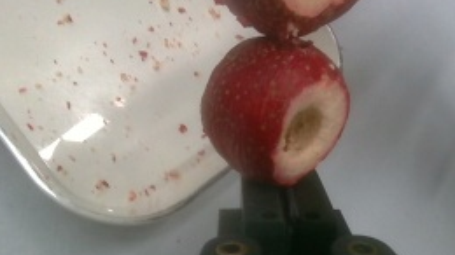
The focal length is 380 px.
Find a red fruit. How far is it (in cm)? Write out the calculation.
Location: (275, 100)
Opposite edges: (226, 159), (322, 53)
Size in pixels = sqrt((322 - 226)^2 + (159 - 53)^2) = 143 px
Actual size: about 3.2 cm
Depth = focal length * actual size / size in pixels = 380 * 3.2 / 143 = 8.5 cm
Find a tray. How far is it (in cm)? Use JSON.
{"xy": [79, 42], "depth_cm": 13.3}
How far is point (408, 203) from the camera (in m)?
0.204
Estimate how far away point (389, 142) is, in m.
0.212
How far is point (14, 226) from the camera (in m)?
0.107
